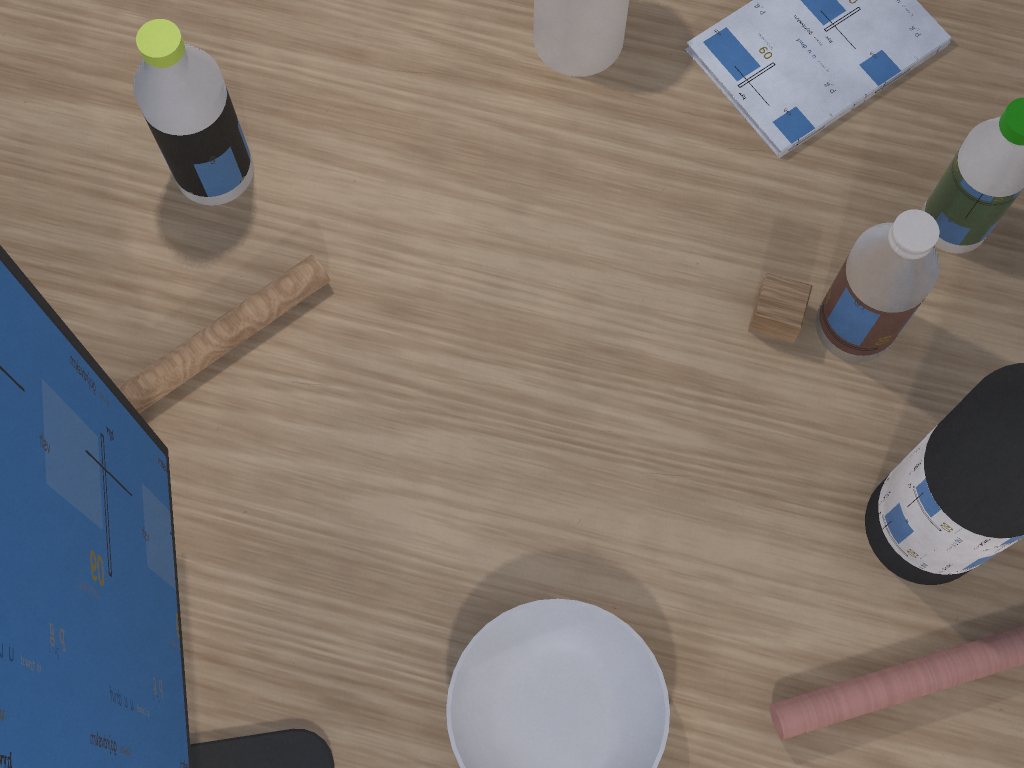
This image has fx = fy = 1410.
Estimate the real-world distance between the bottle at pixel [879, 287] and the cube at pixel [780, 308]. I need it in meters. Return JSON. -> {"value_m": 0.106}
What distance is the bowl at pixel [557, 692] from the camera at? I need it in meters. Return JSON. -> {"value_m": 0.988}
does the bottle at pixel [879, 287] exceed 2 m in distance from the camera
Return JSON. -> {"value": false}
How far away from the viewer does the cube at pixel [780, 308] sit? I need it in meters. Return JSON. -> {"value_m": 1.047}
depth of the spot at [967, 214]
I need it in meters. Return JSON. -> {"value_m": 1.041}
